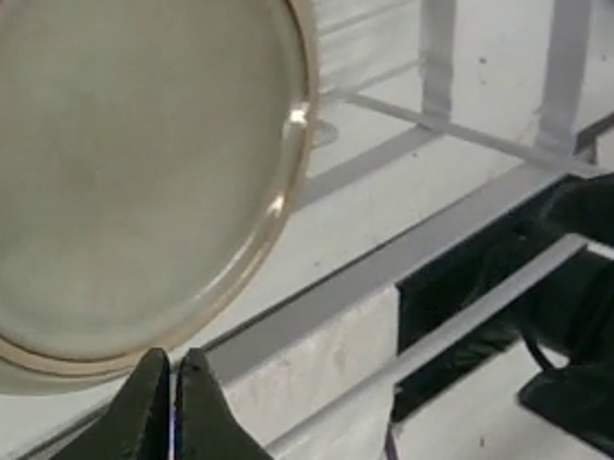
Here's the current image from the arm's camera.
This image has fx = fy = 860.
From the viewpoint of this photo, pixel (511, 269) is 51.4 cm away.
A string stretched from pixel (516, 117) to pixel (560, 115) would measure 19.7 cm.
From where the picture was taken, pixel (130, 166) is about 18.3 cm away.
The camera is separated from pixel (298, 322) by 40.8 cm.
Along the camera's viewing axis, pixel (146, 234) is 19.2 cm out.
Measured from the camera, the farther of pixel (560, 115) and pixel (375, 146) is pixel (375, 146).
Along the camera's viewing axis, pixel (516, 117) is 50.9 cm out.
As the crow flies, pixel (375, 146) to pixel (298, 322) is 9.2 cm.
